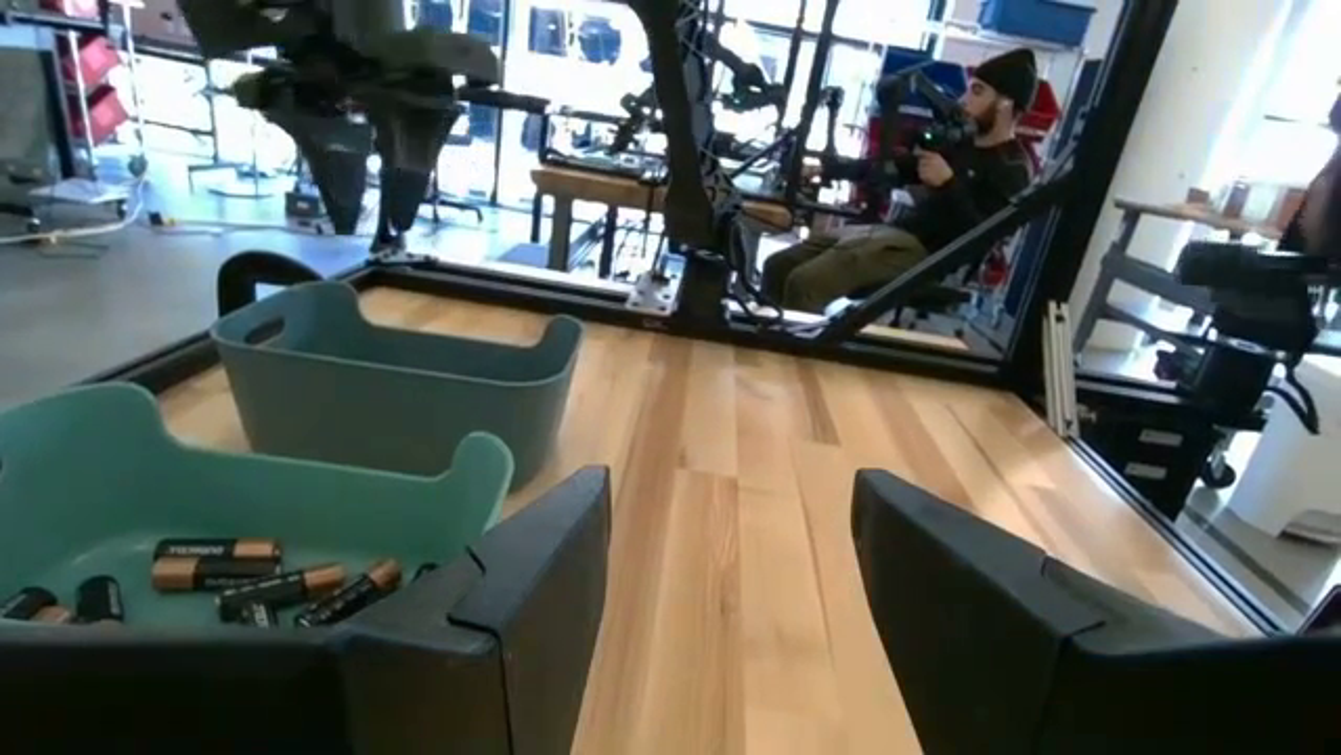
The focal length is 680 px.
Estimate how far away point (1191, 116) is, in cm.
269.5
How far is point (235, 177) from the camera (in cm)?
385.3
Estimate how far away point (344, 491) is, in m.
0.325
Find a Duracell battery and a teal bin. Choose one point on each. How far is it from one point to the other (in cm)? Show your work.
Duracell battery: pixel (290, 588), depth ≈ 29.7 cm
Teal bin: pixel (361, 395), depth ≈ 37.4 cm
Gap across the image ≈ 8.4 cm
Depth gap = 37.4 - 29.7 = 7.7 cm
Total distance = √(gap across the image² + depth gap²) = √(8.4² + 7.7²) = 11.4 cm
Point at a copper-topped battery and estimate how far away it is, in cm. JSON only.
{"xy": [179, 575], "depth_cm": 29.6}
